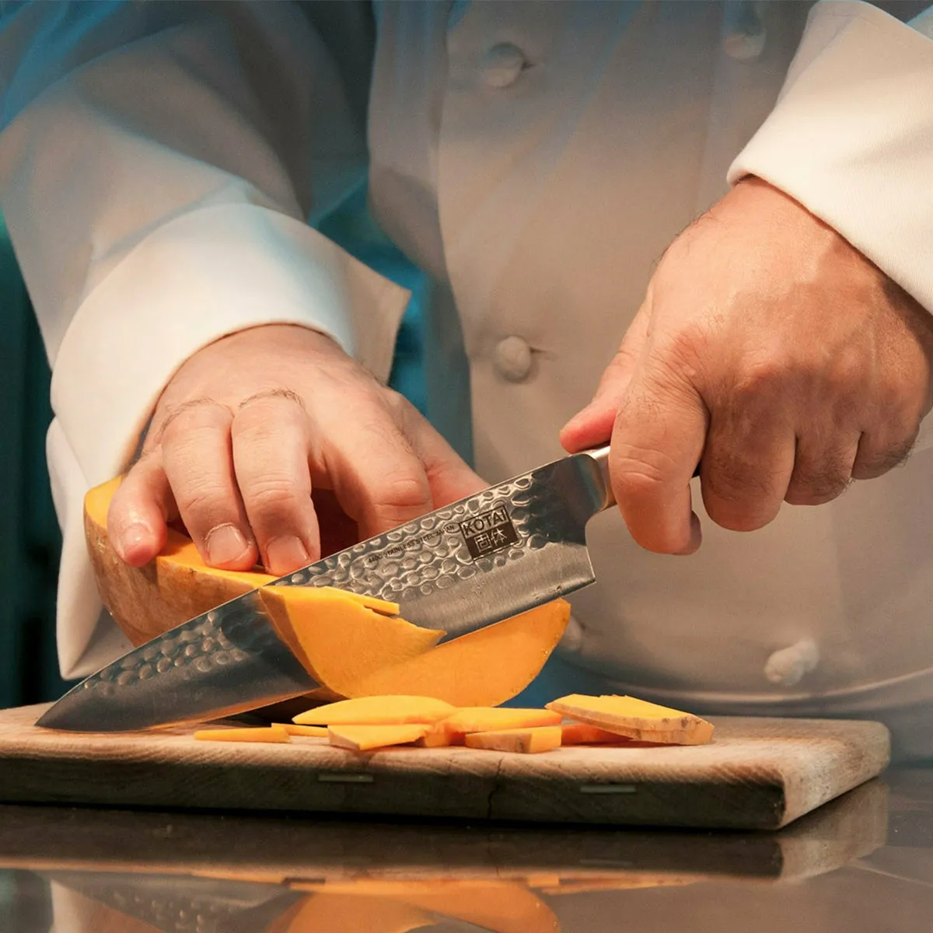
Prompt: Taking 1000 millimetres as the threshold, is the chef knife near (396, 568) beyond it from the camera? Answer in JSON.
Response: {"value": false}

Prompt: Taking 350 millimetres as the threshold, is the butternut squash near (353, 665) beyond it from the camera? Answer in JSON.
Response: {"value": true}

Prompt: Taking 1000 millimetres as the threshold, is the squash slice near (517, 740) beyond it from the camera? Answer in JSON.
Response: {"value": false}

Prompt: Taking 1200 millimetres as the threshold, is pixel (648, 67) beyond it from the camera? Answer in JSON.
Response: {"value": false}

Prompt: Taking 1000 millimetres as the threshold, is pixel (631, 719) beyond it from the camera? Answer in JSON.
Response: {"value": false}

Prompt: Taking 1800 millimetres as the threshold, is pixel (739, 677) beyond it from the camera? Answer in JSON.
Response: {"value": false}

